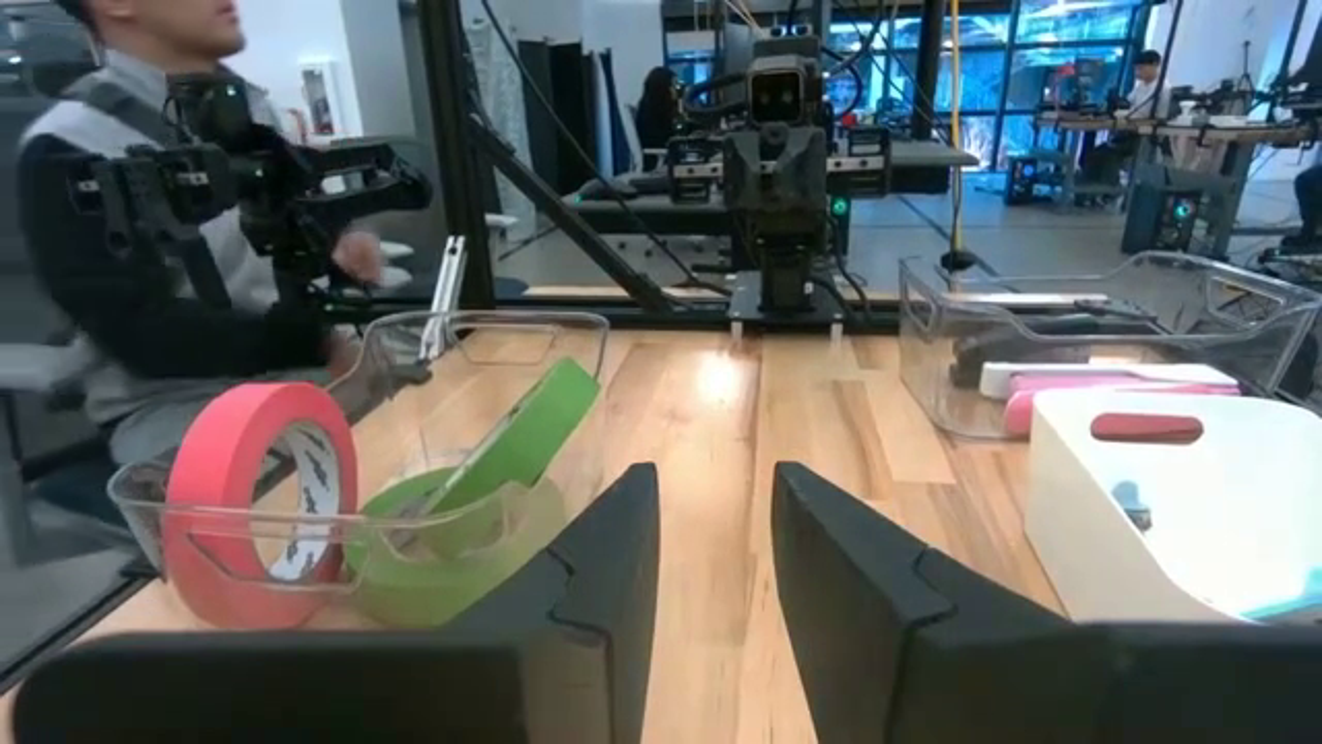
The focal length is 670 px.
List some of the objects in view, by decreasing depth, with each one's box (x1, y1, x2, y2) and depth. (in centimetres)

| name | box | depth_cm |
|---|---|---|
| black computer tower | [1004, 157, 1039, 207] | 454.5 |
| black computer tower | [1122, 184, 1202, 254] | 411.8 |
| clear plastic bin | [901, 252, 1322, 438] | 69.0 |
| clear plastic bin | [109, 312, 607, 628] | 62.2 |
| white plastic bin | [1027, 391, 1322, 622] | 38.1 |
| green tape roll | [405, 360, 599, 554] | 31.8 |
| red tape roll | [161, 382, 357, 628] | 28.1 |

